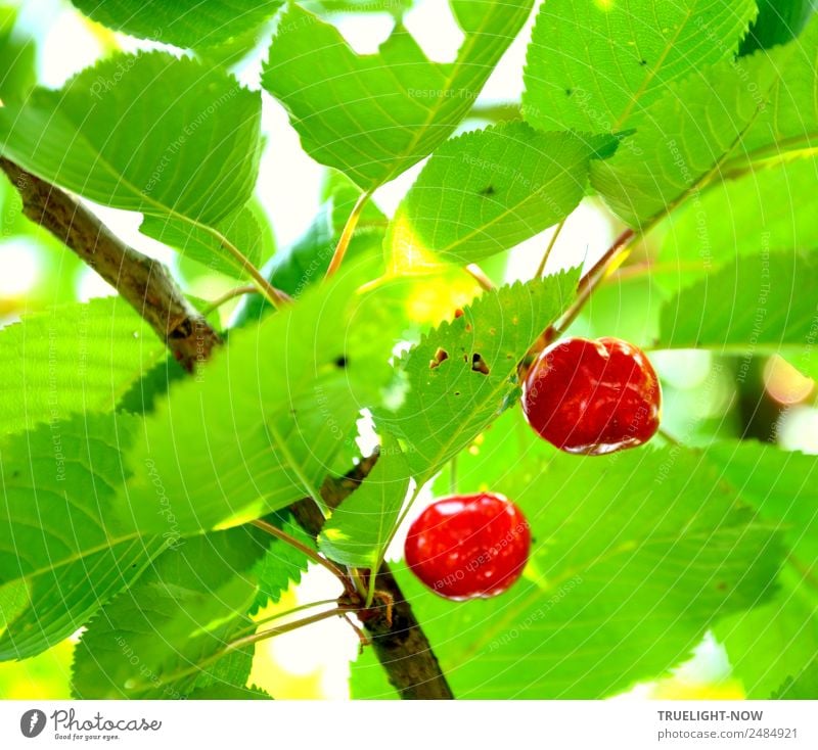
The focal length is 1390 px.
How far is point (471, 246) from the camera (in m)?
0.23
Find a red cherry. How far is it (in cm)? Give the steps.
Location: (593, 395)
Endpoints: (525, 389), (660, 402)
Span in pixels = √((660 − 525)² + (402 − 389)²) = 136 px
Actual span ≈ 2.3 cm
Distance = focal length × actual span / span in pixels = 1390 × 2.3 / 136 = 23.5 cm
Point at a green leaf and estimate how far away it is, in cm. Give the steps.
Location: (599, 569)
Endpoints: (424, 630), (753, 514)
Span in pixels = √((753 − 424)² + (630 − 514)²) = 349 px
Actual span ≈ 6.9 cm
Distance = focal length × actual span / span in pixels = 1390 × 6.9 / 349 = 27.5 cm
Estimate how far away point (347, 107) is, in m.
0.22
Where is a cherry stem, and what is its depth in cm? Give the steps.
Location: (286, 627)
Endpoints: (224, 649), (352, 607)
Span in pixels = √((352 − 224)² + (649 − 607)²) = 135 px
Actual span ≈ 2.3 cm
Distance = focal length × actual span / span in pixels = 1390 × 2.3 / 135 = 23.7 cm
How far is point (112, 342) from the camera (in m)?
0.27
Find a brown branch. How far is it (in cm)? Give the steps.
Location: (388, 615)
Endpoints: (326, 480), (428, 699)
Span in pixels = √((428 − 326)² + (699 − 480)²) = 242 px
Actual span ≈ 4.1 cm
Distance = focal length × actual span / span in pixels = 1390 × 4.1 / 242 = 23.5 cm
